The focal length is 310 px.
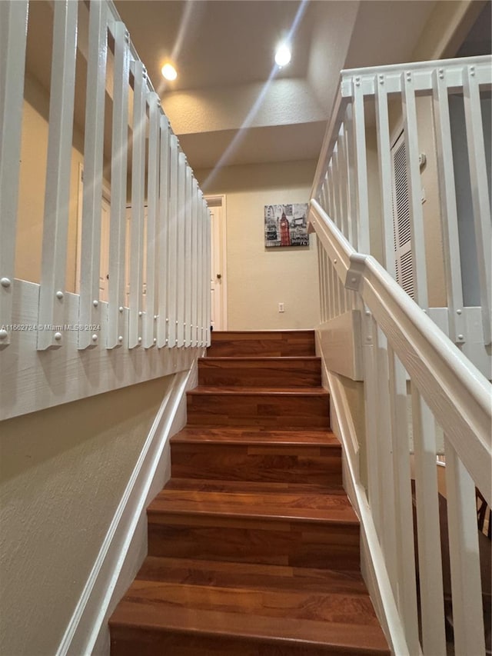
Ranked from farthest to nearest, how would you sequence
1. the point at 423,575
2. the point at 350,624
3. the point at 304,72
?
the point at 304,72 > the point at 350,624 > the point at 423,575

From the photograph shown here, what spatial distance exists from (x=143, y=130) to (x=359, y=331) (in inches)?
46.9

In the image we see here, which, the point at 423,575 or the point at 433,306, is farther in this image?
the point at 433,306

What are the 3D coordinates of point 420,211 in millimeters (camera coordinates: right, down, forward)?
(718, -480, 1269)

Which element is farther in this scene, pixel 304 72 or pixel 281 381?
pixel 304 72

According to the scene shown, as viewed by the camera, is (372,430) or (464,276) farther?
(464,276)

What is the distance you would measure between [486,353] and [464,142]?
1835mm

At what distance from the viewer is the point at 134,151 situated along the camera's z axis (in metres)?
1.20

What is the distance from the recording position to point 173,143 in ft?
5.31

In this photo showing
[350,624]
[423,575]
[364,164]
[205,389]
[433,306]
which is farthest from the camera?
[433,306]

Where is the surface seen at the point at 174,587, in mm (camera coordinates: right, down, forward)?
(-265, 956, 1141)

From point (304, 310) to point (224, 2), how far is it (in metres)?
2.97

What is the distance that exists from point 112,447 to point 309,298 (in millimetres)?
3152

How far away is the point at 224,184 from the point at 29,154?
219 cm

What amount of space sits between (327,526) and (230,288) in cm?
314

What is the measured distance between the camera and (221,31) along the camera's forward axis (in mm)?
2828

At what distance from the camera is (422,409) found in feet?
2.57

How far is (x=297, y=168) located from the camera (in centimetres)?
396

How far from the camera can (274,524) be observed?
124 centimetres

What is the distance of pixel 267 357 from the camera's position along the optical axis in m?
2.25

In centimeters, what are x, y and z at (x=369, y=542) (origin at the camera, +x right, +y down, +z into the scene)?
(44, 77, 111)

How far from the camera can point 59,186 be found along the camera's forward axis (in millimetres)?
776

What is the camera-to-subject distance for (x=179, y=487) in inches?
58.1
